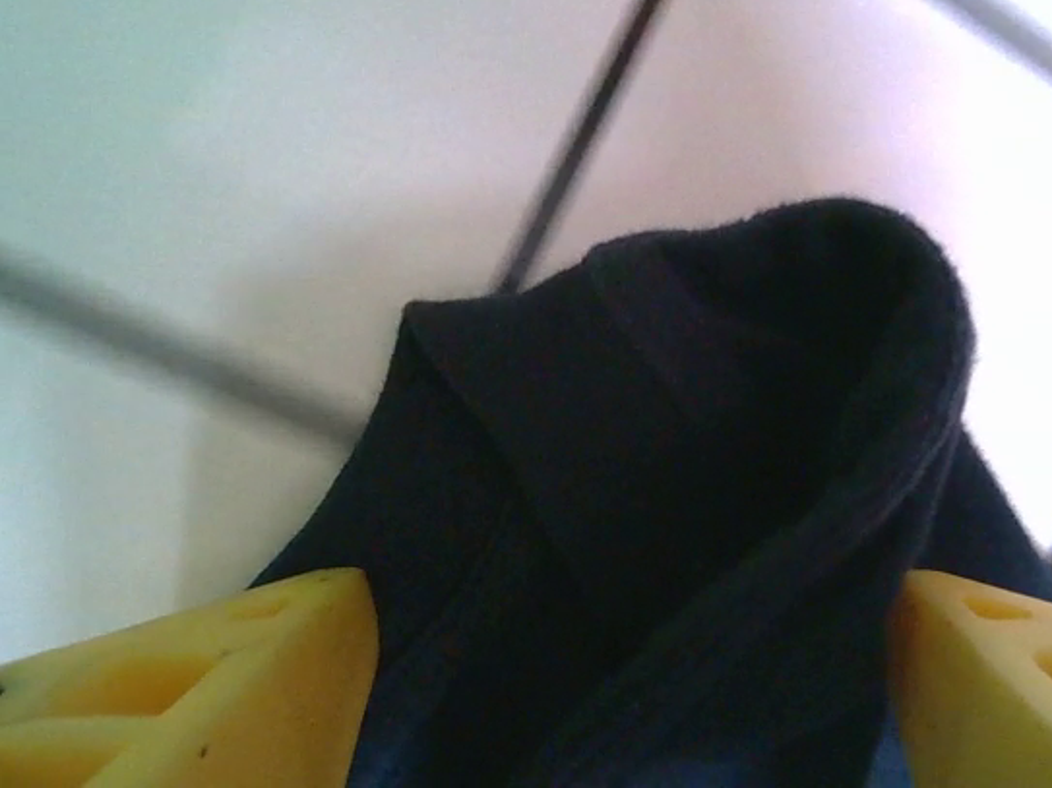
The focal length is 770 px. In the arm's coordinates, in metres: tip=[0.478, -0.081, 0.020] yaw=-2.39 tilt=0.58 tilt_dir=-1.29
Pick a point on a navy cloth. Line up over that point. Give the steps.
Navy cloth: pixel (640, 496)
Where the gripper would land: (622, 601)
Gap right in the picture ≈ 0.002 m
Gap up in the picture ≈ 0.013 m
Picture right, in the arm's axes = (cos(yaw), sin(yaw)) = (cos(-2.39), sin(-2.39)) = (-0.731, -0.683)
Picture up, in the arm's axes = (-sin(yaw), cos(yaw)) = (0.683, -0.731)
Move = gap right · picture right + gap up · picture up = 0.002 · (-0.731, -0.683) + 0.013 · (0.683, -0.731) = (0.007, -0.011) m
Goal = tip + move = (0.478, -0.081) + (0.007, -0.011) = (0.485, -0.092) m
Distance to move = √(0.007² + (-0.011)²) = 0.013 m
Already lined up (within 0.02 m)? 0.013 < 0.02, so yes
